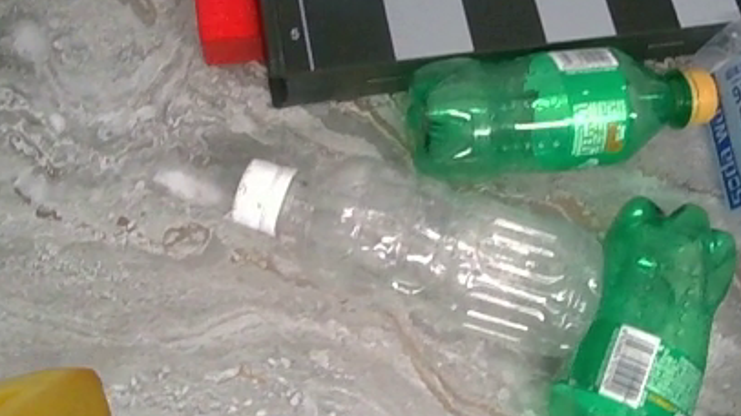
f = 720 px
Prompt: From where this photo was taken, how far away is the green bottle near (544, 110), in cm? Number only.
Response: 33.5

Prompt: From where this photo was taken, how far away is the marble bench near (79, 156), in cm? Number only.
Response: 34.1

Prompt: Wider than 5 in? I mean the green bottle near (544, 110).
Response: No

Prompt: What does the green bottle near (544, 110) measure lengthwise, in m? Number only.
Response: 0.162

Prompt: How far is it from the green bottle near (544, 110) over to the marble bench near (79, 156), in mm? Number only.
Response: 223

